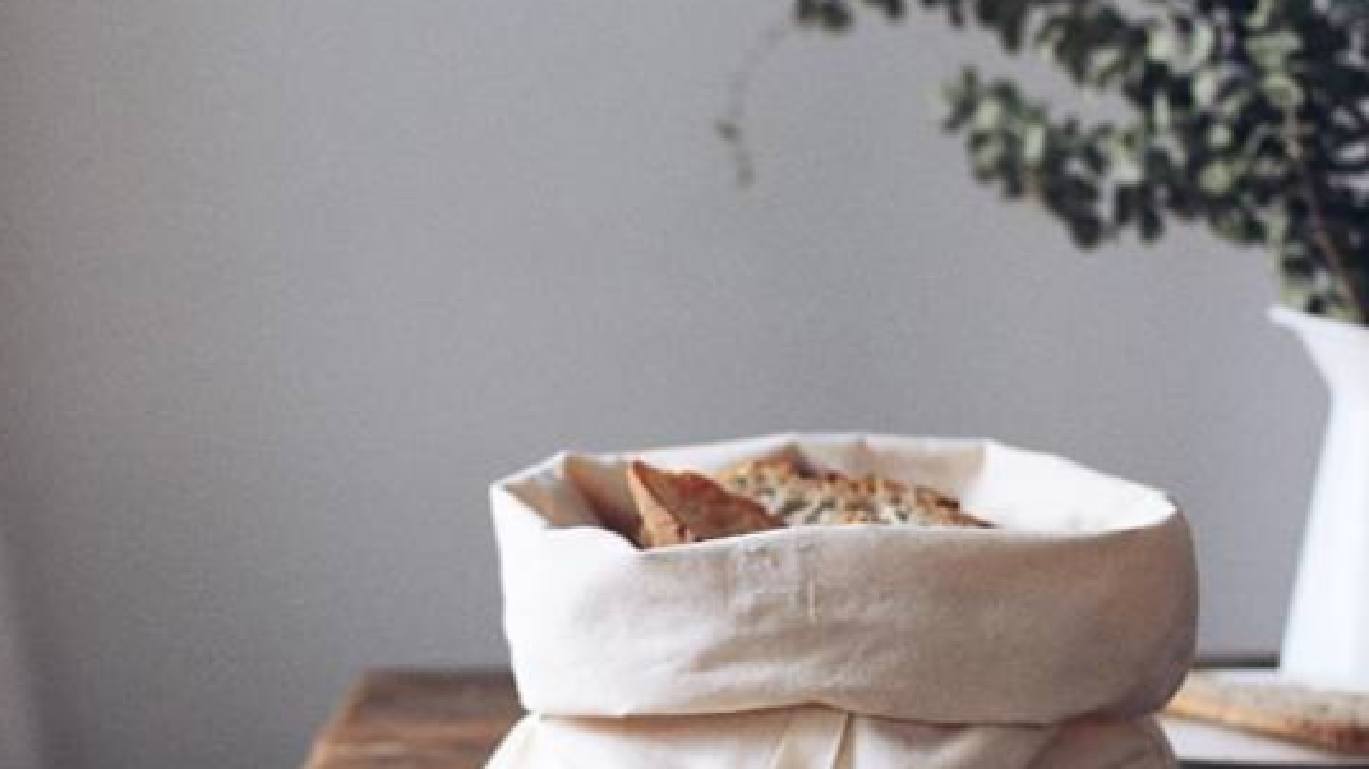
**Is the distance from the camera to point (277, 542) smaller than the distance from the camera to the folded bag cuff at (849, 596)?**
No.

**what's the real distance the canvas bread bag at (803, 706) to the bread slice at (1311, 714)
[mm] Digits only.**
287

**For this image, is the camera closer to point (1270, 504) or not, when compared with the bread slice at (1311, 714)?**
No.

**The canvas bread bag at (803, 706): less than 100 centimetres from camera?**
No.

